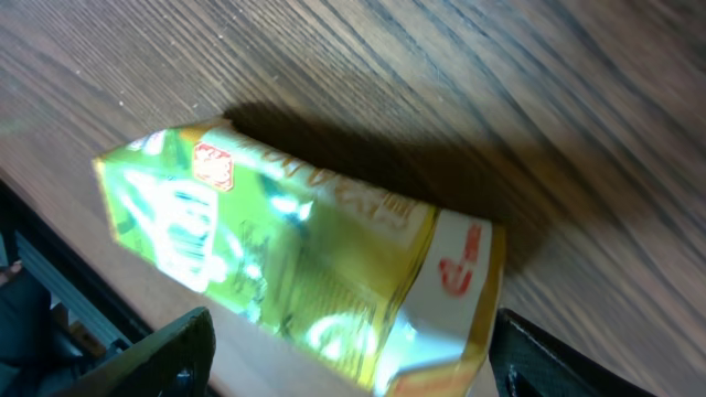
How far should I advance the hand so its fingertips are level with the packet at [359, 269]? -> About 0.5 centimeters along the axis.
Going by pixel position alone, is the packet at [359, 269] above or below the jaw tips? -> The packet at [359, 269] appears above the jaw tips in the photo.
